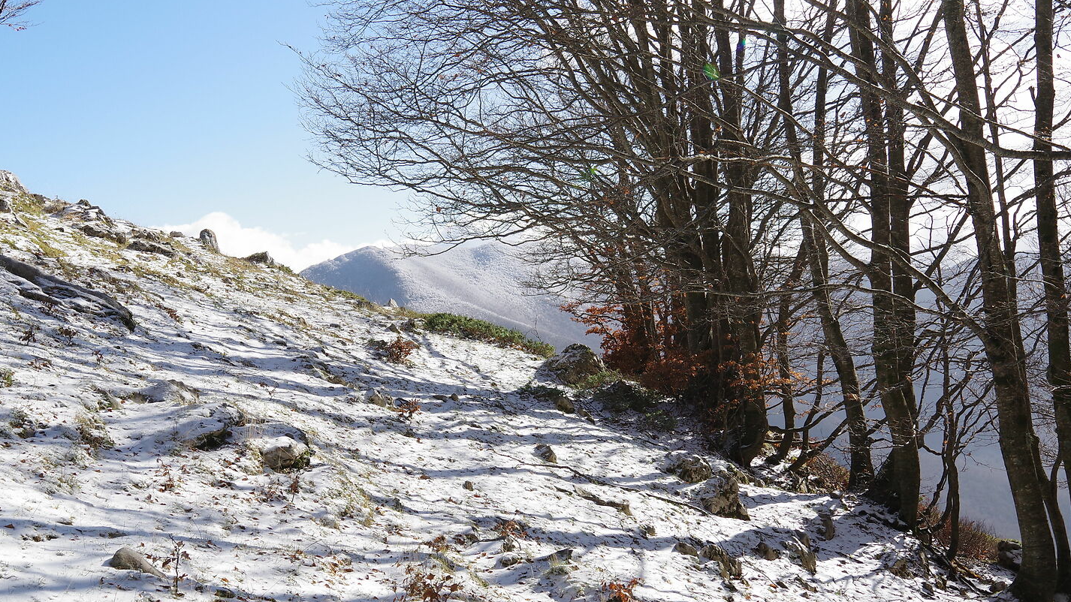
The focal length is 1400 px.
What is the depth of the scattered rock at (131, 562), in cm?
620.0
